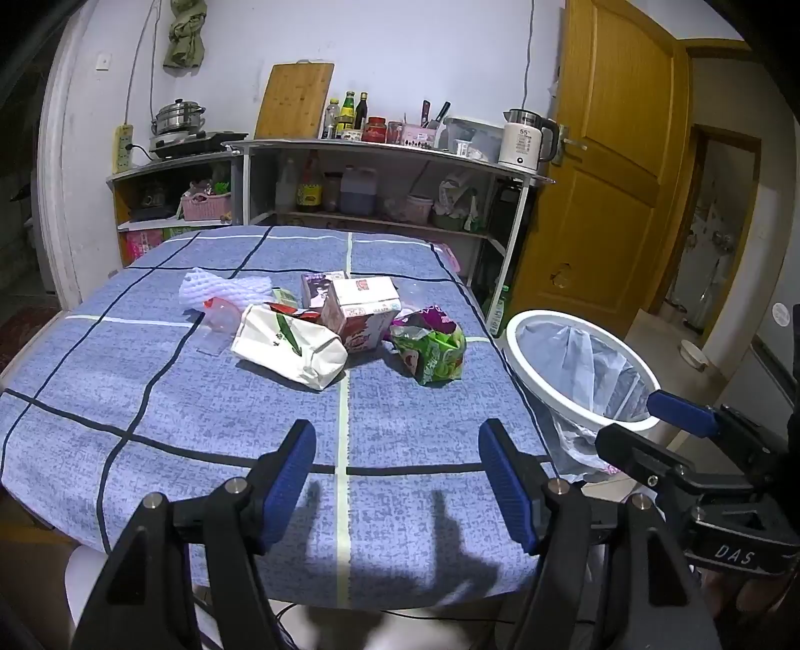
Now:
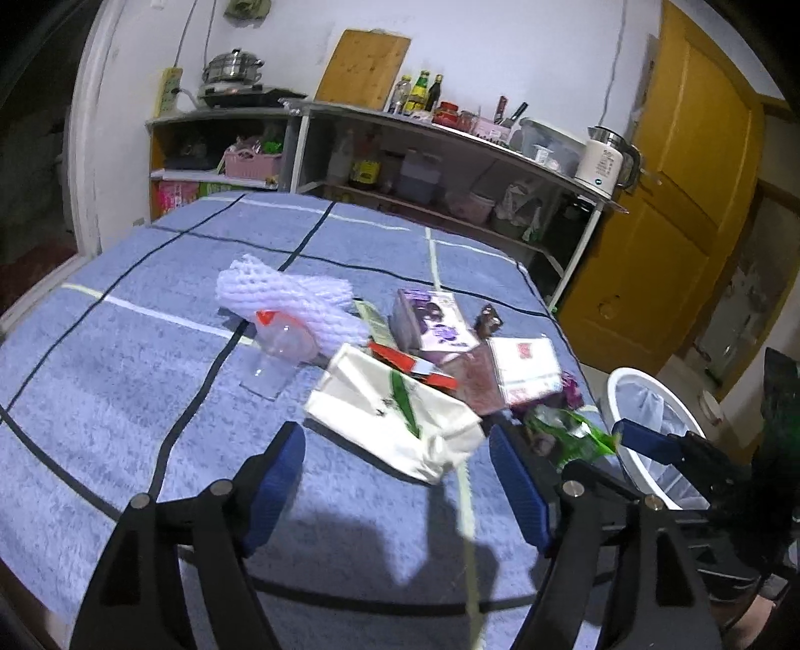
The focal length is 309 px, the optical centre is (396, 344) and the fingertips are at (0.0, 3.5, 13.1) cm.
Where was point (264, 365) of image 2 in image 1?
[213, 338]
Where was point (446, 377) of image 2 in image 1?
[313, 313]
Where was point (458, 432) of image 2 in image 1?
[323, 346]
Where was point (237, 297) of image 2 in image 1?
[191, 295]
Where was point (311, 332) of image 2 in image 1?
[238, 308]
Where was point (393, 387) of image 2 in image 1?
[279, 324]
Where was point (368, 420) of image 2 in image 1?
[269, 349]
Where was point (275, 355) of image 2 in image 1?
[220, 331]
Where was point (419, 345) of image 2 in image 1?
[309, 305]
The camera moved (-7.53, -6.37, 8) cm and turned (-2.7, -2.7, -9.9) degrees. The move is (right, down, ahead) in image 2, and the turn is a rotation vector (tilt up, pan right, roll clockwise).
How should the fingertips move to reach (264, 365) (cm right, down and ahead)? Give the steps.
Match in image 1: (213, 338)
Lens distortion: too large to triangulate
Estimated depth ≈ 19.7 cm
Right of the camera ≈ -8.9 cm
Down from the camera ≈ 1.5 cm
From the fingertips = (right, down, depth) - fingertips = (-8.9, 1.5, 19.7) - (0.0, 3.5, 13.1) = (-8.9, -2.0, 6.6) cm
If I closed now, would that point be between the fingertips? no
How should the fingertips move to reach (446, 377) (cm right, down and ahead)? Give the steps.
Match in image 1: (313, 313)
Lens distortion: small
Corrected for the turn = (313, 313) rotated by (2.7, 2.7, 9.9) degrees = (336, 286)
Parallax in x = 336 - 446 = -110 px
Pixels from centre = 336 - 396 = -60 px
Depth = (focal length × move right - pixels from centre × move ahead) / parallax = (309 × (-7.53) - (-60) × 8) / (-110) = (-2326.77 - (-480)) / (-110) = -1846.77 / (-110) = 16.8 cm
Right of the camera = (x - centre x) × depth / focal length = (446 - 396) × 16.8 / 309 = 2.7 cm
Down from the camera = (y - centre y) × depth / focal length = (377 - 344) × 16.8 / 309 = 1.8 cm
From the fingertips = (right, down, depth) - fingertips = (2.7, 1.8, 16.8) - (0.0, 3.5, 13.1) = (2.7, -1.7, 3.7) cm
If I closed now, would that point be between the fingertips? no
